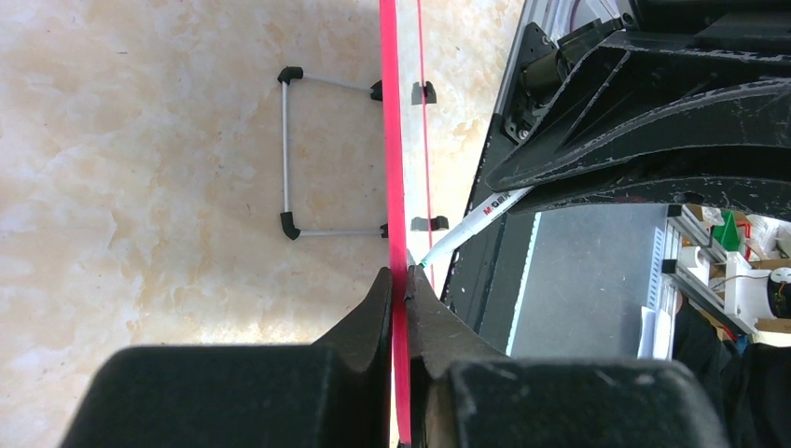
[request] Moving forward 3 centimetres along where it's aimed, does the hand stay short of the marker at [501, 201]?
[reply] yes
[request] Left/right offset of the marker at [501, 201] with respect to the end effector?
[reply] right: 4.7 centimetres
